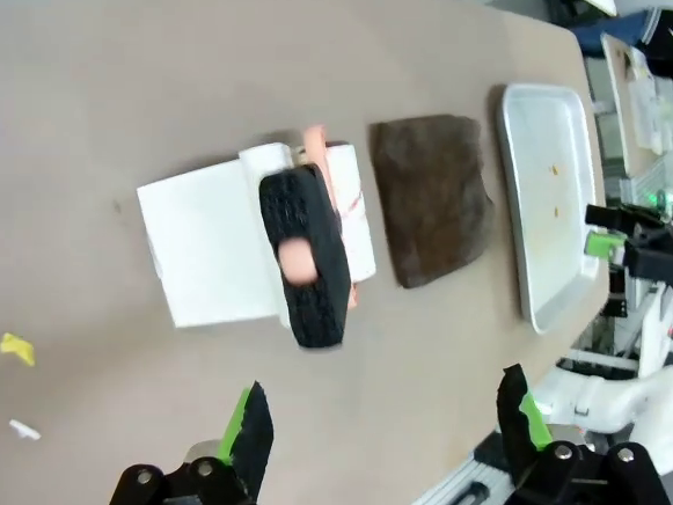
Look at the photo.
Question: How much distance separates the camera from the spot at pixel (542, 353)? Tell me briefly.
Answer: Approximately 62.9 centimeters.

Question: How much distance separates the camera from the spot at pixel (444, 125)? Tell me briefly.
Answer: Approximately 43.3 centimeters.

Question: How much distance separates the camera from the spot at pixel (469, 424)? Tell me briefly.
Answer: Approximately 51.8 centimeters.

